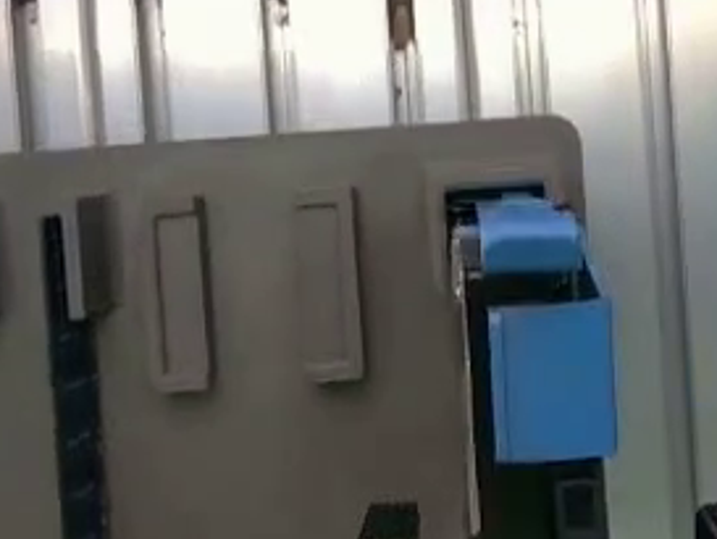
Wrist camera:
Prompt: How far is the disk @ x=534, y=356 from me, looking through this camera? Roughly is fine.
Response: 174mm

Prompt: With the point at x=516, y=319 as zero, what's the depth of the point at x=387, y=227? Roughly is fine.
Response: 152mm

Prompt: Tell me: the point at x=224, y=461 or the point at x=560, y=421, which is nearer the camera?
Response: The point at x=560, y=421

